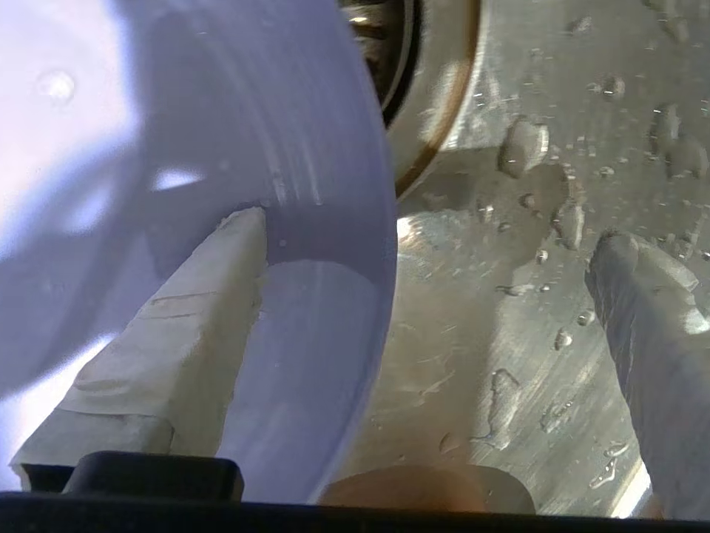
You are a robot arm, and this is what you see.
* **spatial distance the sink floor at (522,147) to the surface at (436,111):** 33 mm
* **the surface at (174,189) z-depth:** 133 mm
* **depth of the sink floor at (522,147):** 152 mm
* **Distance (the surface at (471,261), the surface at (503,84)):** 58 mm
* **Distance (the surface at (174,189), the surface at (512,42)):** 106 mm
